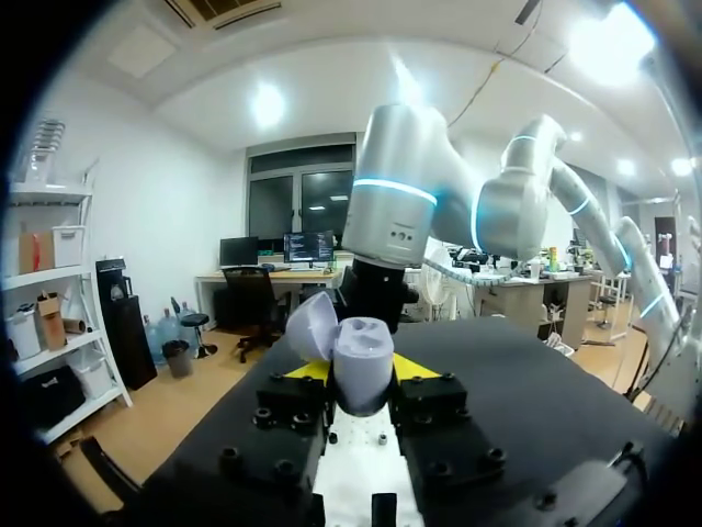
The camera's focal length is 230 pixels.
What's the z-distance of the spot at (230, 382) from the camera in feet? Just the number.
4.6
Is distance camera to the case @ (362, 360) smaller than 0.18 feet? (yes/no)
No
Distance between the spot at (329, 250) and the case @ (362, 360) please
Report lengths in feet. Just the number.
7.9
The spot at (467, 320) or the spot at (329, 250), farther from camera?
spot at (329, 250)
